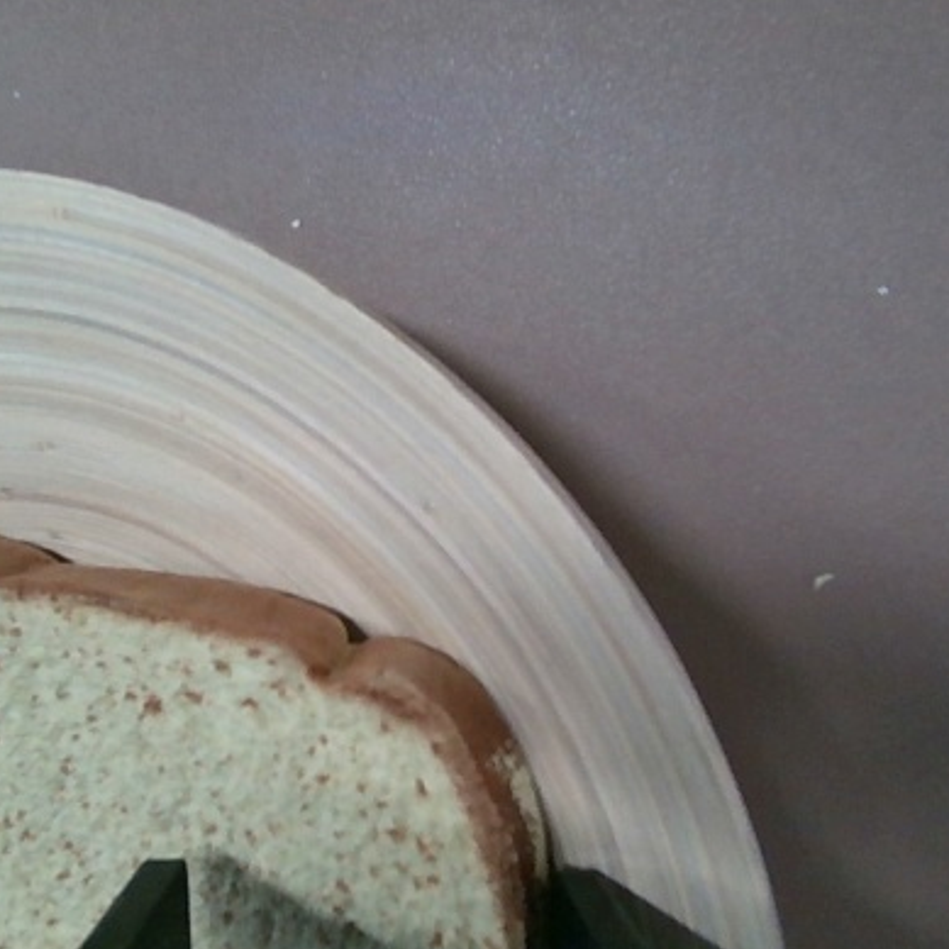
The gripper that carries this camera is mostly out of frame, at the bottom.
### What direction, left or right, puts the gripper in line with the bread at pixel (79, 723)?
left

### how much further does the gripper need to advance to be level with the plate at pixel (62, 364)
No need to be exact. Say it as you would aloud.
one centimetre

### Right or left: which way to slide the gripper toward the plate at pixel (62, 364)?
left

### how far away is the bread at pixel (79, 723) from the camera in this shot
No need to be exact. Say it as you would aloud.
sixteen centimetres

